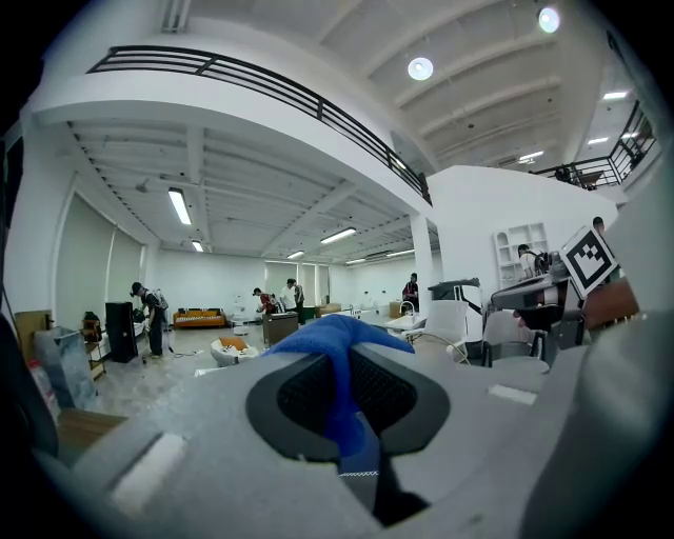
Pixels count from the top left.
Query: From this vantage point, how far off is the spot at (434, 181) (meters)? Just the number.
Result: 3.34
Query: From this vantage point, how far off is the spot at (220, 195) (meters)? Just the number.
Result: 2.12
Query: From this vantage point, how far off is the spot at (323, 198) (meters)? Just the number.
Result: 2.55
Query: From this vantage point, how far off is the spot at (270, 190) (meters)? Just the number.
Result: 2.23
